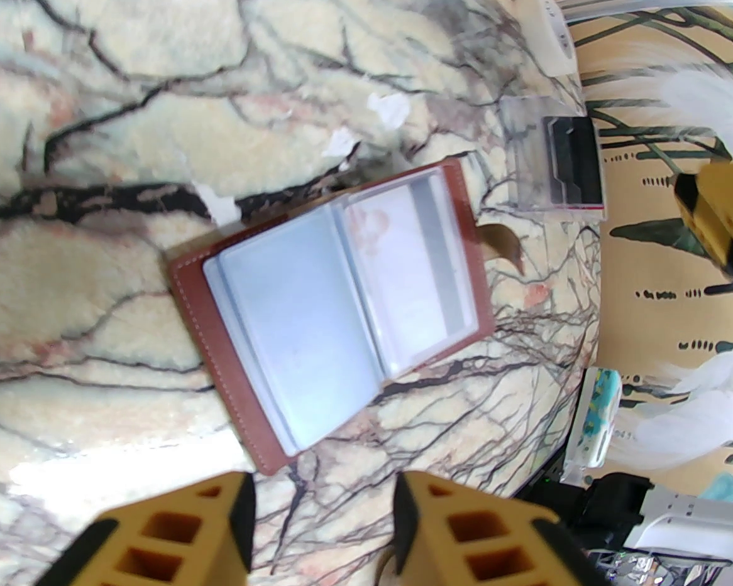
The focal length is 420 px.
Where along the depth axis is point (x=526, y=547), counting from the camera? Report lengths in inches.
I'd estimate 2 inches.
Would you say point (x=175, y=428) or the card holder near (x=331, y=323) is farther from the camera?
Looks like the card holder near (x=331, y=323).
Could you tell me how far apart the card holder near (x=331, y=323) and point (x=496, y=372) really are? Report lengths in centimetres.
Approximately 19 centimetres.
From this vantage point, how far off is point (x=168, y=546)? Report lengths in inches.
2 inches or so.
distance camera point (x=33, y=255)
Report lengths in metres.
0.11 metres or so.
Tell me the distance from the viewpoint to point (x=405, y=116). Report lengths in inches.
The camera is 9 inches from point (x=405, y=116).
